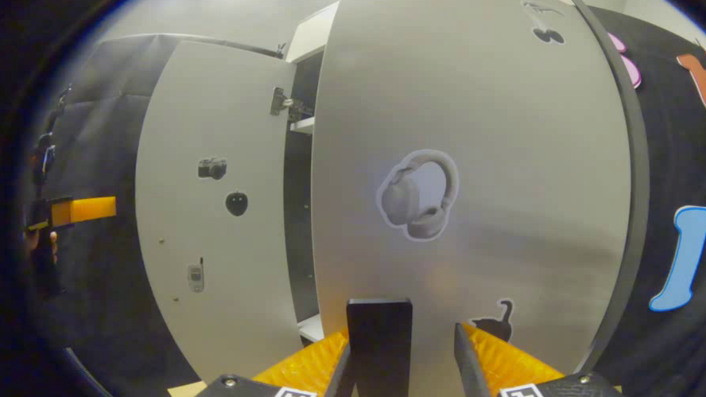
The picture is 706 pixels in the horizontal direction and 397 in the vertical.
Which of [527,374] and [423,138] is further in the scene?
[423,138]

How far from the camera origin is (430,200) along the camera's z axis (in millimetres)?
138

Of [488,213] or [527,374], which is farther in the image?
[488,213]

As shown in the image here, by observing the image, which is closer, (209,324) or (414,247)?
(414,247)

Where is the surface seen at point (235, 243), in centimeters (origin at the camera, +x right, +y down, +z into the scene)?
(-18.5, 7.1, 36.4)

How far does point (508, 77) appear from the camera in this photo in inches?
4.77

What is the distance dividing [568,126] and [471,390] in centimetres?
17.4

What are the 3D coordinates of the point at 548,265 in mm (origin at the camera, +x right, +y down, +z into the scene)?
(118, 45, 119)

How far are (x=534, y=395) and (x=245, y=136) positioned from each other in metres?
0.442

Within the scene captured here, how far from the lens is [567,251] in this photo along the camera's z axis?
0.114 meters

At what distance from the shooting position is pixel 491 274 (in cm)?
12.9

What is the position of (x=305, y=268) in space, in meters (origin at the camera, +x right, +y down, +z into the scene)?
(-0.100, 0.156, 0.497)

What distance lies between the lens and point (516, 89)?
0.120 m

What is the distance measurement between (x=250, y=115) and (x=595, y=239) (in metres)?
0.454

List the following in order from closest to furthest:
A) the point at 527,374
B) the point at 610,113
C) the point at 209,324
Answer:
1. the point at 527,374
2. the point at 610,113
3. the point at 209,324

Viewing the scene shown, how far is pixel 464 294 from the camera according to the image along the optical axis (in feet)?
0.437

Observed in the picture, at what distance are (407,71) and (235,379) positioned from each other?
0.651 ft

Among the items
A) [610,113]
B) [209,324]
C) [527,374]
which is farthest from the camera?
[209,324]

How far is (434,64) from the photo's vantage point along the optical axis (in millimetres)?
135

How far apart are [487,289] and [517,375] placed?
0.070m

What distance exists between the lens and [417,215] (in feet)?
0.461

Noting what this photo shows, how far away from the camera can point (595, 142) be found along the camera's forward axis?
0.104 m

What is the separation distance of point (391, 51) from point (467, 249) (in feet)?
0.494
